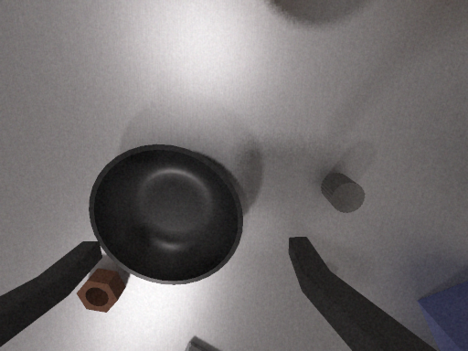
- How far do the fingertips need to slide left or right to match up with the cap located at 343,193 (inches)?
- Right 3.2 in.
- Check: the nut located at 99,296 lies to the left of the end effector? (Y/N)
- Y.
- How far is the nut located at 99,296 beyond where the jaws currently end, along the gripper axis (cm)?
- 4.5 cm.
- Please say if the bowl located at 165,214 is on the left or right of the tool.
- Left.
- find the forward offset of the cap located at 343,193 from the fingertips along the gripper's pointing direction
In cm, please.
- 2.7 cm.
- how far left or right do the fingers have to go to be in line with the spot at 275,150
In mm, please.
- Right 45 mm.
